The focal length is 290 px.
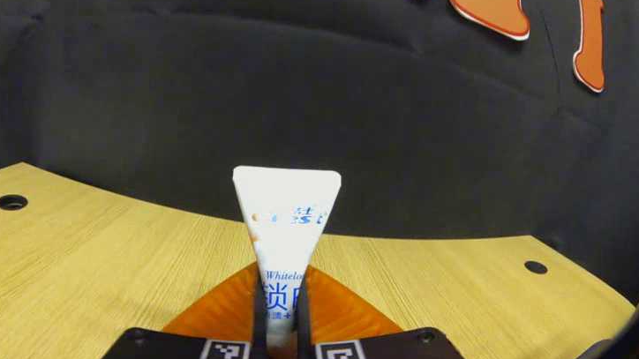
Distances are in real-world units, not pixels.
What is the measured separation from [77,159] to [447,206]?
64.9 centimetres

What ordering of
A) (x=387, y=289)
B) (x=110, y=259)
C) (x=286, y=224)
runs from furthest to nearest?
(x=387, y=289), (x=110, y=259), (x=286, y=224)

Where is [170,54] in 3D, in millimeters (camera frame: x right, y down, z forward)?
(-196, -188, 303)

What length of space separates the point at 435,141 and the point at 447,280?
0.777 feet

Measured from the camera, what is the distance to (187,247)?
34.2 cm

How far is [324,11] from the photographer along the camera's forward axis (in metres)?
0.296

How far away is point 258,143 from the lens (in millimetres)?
370

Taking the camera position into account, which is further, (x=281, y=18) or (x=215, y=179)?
(x=215, y=179)

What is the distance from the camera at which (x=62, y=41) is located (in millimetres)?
264

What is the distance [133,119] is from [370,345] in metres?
0.420

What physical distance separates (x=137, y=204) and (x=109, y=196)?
5.9 centimetres

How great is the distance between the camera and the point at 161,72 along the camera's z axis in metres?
0.313

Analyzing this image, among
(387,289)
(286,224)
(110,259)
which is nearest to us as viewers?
(286,224)

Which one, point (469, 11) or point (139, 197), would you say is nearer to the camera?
point (469, 11)

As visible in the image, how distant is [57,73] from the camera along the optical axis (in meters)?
0.288

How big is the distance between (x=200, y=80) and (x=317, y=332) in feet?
1.154

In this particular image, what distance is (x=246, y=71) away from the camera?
1.067 feet

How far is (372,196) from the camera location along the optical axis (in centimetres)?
42.2

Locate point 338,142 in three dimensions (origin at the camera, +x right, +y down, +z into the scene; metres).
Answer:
(0.026, -0.056, 0.378)

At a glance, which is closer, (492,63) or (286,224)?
(286,224)

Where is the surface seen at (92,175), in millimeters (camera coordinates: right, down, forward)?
(-388, 6, 374)

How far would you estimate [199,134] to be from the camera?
357mm

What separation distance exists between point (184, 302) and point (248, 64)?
1.076 feet
